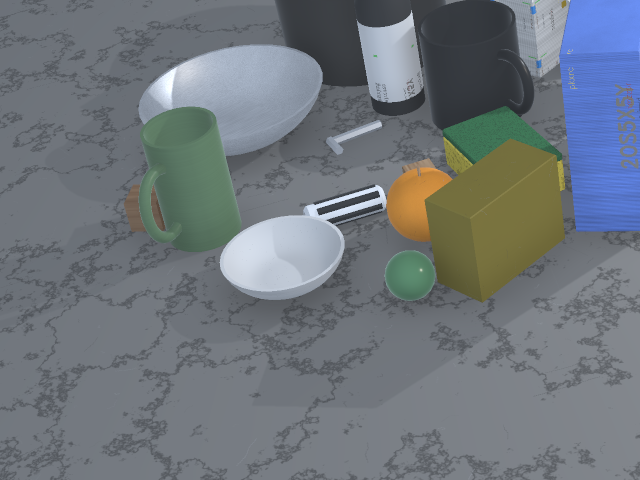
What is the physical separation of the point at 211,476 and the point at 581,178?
14.97 inches

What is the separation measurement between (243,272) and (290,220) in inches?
2.42

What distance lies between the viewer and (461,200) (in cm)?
121.1

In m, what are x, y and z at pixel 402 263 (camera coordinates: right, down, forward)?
(0.064, 0.018, 1.233)

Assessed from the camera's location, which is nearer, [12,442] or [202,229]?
[12,442]

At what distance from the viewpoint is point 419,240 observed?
1.300m

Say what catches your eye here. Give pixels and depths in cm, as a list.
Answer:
- hex key (352, 135): 146.3 cm
- ball (410, 275): 122.9 cm

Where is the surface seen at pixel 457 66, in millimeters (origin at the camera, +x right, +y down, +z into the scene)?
(121, -153, 1397)

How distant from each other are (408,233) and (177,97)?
0.351m

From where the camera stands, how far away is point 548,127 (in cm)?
142.6

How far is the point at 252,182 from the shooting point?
143.7cm

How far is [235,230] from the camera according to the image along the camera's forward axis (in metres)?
1.370

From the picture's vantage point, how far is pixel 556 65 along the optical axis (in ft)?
4.957

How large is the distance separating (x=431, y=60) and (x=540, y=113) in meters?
0.117

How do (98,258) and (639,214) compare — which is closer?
(639,214)

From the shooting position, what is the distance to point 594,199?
126.8cm

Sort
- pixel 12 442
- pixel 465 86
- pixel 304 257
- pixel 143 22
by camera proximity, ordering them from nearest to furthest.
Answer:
pixel 12 442, pixel 304 257, pixel 465 86, pixel 143 22

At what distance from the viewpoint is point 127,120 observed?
1570mm
